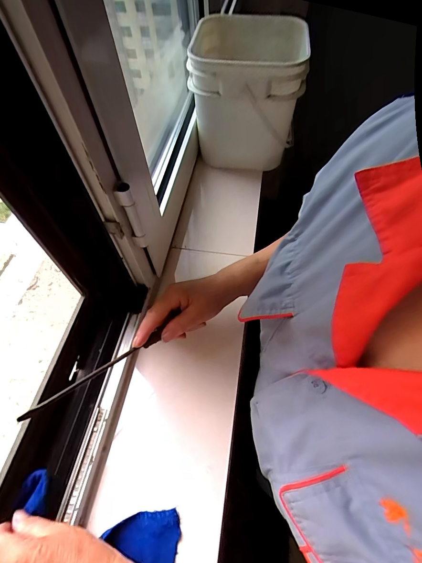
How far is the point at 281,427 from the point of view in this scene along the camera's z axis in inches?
11.42

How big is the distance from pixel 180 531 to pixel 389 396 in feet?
0.908

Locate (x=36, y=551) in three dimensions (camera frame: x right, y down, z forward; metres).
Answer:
(-0.143, 0.222, 0.248)

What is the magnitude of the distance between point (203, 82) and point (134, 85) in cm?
13.7

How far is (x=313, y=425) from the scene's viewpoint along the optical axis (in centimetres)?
25.2

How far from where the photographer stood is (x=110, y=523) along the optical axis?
1.062 feet

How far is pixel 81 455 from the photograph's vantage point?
347 mm

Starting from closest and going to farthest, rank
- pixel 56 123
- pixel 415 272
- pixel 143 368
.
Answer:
pixel 415 272 → pixel 56 123 → pixel 143 368

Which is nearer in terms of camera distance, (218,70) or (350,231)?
(350,231)

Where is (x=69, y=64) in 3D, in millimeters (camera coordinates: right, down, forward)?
(-110, -168, 234)

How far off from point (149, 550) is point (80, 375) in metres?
0.211

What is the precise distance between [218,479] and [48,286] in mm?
412

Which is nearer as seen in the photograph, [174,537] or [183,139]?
[174,537]

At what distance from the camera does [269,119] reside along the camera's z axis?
51.7 centimetres

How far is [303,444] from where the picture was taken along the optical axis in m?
0.259

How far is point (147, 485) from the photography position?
344 mm

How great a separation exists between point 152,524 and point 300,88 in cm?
65.1

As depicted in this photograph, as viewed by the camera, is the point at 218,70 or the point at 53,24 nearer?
the point at 53,24

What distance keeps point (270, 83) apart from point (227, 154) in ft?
0.442

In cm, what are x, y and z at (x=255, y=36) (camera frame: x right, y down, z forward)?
(8.6, -47.3, 58.1)

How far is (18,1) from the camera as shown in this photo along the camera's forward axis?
0.185 meters

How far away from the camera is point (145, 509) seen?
1.087 ft

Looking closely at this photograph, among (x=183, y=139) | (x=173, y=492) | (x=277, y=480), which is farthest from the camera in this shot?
(x=183, y=139)
